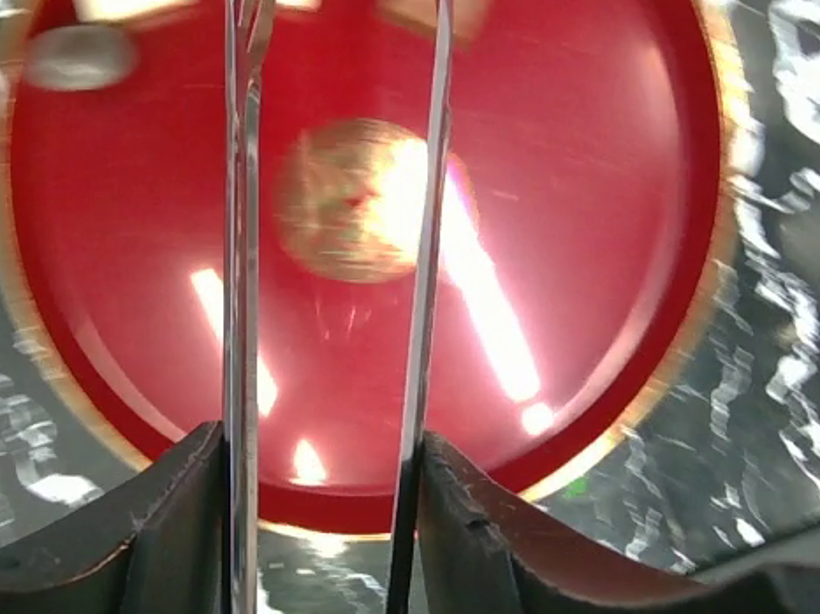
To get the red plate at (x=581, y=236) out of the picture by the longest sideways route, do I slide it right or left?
left

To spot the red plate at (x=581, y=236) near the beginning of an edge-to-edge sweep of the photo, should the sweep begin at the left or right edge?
right

